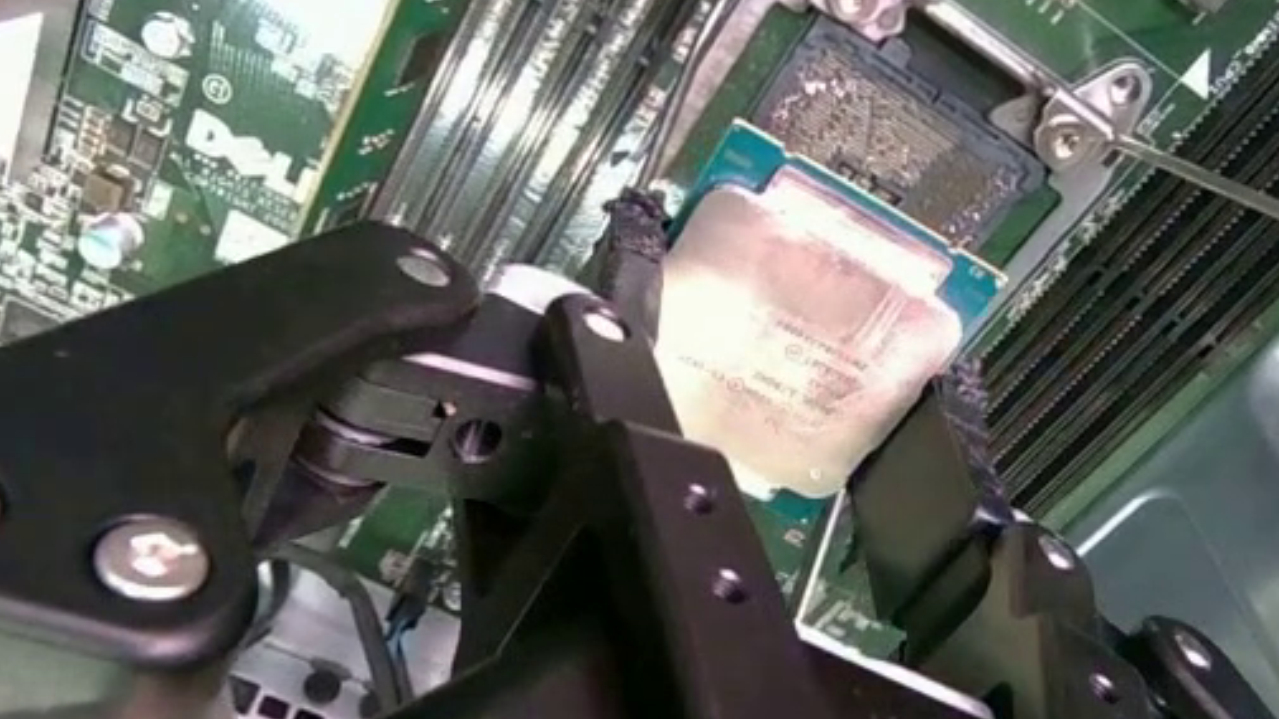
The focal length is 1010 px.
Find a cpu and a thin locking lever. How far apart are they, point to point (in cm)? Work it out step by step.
Cpu: at (811, 317), depth ~ 14.0 cm
Thin locking lever: at (1275, 213), depth ~ 14.0 cm
Difference in the image plane ~ 6.7 cm
Depth difference = 14.0 - 14.0 = 0.0 cm
Distance = sqrt(difference in the image plane**2 + depth difference**2) = sqrt(6.7**2 + 0.0**2) = 6.7 cm
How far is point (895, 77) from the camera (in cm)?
17.4
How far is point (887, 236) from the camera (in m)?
0.14
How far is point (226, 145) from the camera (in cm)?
18.8
